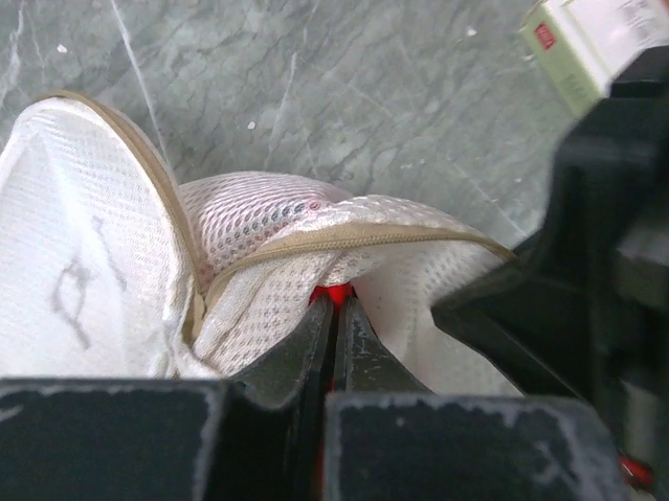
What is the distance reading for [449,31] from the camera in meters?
0.251

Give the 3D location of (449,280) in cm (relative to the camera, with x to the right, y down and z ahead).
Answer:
(4.1, 1.1, 16.0)

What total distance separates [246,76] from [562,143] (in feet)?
0.677

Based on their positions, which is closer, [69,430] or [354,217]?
[69,430]

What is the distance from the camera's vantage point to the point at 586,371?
0.393 ft

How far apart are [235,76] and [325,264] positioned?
0.504ft

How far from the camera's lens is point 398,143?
0.251m

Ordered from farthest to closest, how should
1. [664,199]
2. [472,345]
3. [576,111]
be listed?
[576,111], [472,345], [664,199]

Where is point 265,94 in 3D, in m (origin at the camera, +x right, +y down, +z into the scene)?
(-0.038, -0.086, 0.250)

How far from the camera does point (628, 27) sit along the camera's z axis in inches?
8.53

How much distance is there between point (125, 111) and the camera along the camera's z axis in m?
0.250

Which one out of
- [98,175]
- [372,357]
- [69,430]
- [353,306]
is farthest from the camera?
[98,175]

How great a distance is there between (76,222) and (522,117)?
0.790 ft

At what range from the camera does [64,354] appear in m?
0.227

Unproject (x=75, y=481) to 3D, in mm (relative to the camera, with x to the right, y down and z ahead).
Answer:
(-17, 16, 31)

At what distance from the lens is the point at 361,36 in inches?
9.88

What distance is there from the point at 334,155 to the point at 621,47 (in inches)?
6.12

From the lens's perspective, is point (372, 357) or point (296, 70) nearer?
point (372, 357)

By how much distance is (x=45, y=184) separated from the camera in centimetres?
22.9

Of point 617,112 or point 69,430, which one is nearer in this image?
point 69,430

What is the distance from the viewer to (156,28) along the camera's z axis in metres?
0.250

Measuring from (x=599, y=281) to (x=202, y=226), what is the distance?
137 mm
